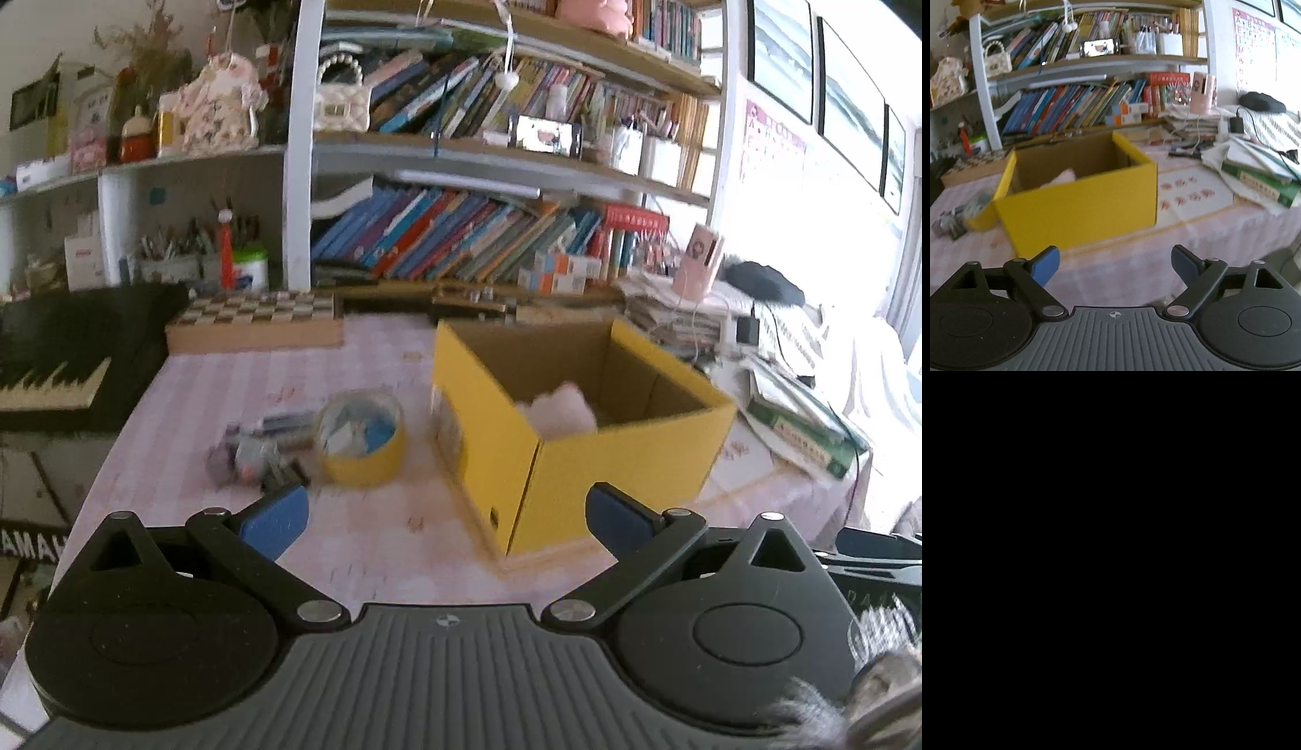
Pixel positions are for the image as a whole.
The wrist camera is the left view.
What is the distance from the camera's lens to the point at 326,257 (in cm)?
77.4

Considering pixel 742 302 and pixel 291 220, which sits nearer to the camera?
pixel 291 220

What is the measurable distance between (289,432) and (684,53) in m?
1.147

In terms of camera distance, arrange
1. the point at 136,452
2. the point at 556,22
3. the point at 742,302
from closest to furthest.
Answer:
the point at 136,452
the point at 556,22
the point at 742,302

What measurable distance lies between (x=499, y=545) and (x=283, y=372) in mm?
373

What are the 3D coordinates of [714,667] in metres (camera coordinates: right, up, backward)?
(0.037, -0.039, -0.041)

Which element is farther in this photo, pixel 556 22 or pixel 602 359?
pixel 556 22

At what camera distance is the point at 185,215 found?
810 millimetres

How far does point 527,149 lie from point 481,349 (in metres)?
0.502

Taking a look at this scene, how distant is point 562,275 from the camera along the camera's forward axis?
0.870m

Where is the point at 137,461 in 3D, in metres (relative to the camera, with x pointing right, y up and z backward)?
(-0.315, -0.080, -0.357)

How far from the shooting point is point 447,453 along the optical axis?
0.426 metres

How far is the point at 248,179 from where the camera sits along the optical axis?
2.684 ft

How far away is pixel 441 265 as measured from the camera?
85.0cm

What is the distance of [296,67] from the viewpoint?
523mm

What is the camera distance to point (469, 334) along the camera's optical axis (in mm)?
447

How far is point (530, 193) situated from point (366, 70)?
407 mm
